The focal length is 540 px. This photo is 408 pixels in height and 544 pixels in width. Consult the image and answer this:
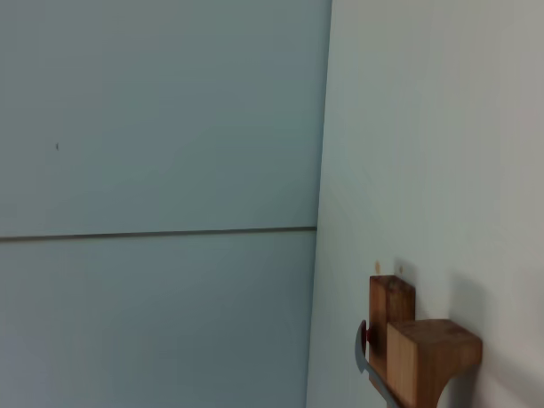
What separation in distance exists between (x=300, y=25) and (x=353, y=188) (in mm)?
161

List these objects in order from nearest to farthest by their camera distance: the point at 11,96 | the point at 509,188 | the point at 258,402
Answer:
1. the point at 509,188
2. the point at 11,96
3. the point at 258,402

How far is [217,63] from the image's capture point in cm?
45.7

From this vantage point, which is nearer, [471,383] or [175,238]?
[471,383]

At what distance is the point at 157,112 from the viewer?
1.493ft

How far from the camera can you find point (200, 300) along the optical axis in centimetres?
49.8

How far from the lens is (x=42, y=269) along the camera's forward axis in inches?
18.12

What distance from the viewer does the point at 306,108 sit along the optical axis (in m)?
0.481

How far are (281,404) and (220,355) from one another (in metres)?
0.088

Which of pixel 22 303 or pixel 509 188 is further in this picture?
pixel 22 303

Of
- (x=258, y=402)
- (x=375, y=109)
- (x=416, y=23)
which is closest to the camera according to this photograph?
(x=416, y=23)

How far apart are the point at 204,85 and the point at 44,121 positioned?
131mm

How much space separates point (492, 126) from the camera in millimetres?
217

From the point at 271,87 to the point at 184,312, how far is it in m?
0.219

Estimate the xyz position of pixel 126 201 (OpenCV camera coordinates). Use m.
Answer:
(-0.124, -0.002, 0.463)

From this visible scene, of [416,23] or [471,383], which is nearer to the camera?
[471,383]

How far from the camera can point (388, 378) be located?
253 millimetres

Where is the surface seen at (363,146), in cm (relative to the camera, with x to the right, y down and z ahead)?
(6.3, -4.0, 37.1)

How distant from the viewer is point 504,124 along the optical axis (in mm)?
209

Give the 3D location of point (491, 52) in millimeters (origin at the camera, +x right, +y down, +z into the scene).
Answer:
(88, -61, 218)

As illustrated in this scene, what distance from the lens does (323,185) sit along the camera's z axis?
1.575 ft

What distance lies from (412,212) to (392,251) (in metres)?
0.038

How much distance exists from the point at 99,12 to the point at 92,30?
15mm
